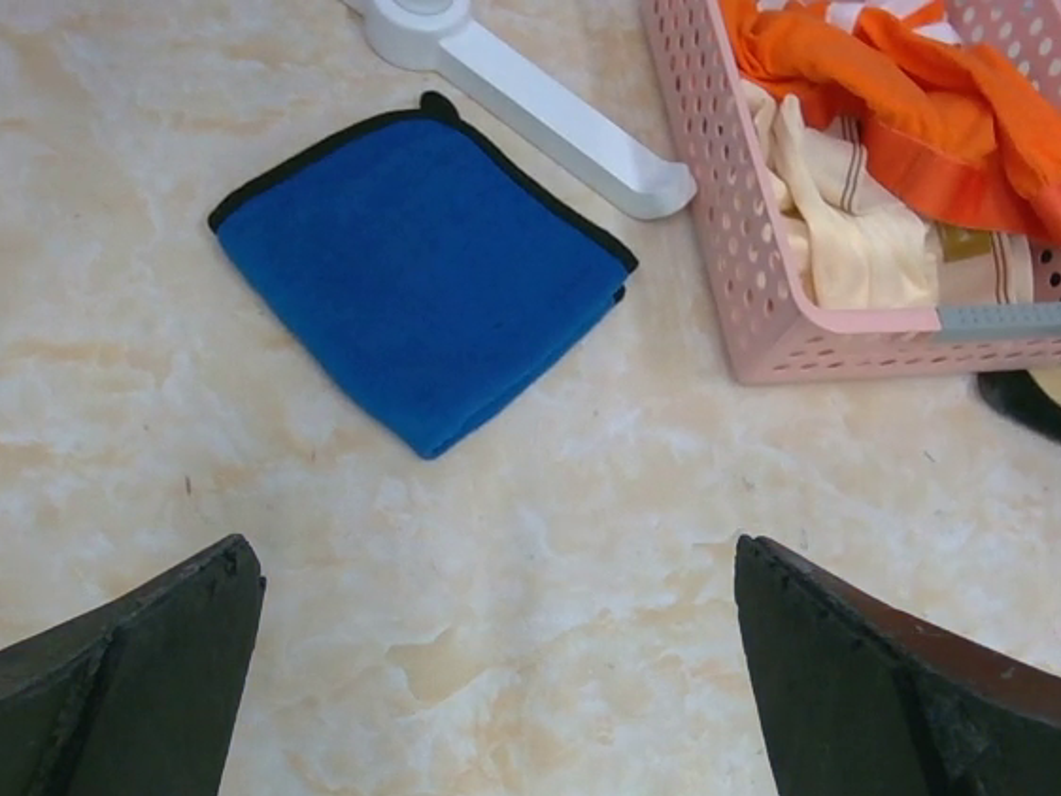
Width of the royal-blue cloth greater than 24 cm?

No

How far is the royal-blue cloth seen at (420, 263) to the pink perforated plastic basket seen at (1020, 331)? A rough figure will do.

27 cm

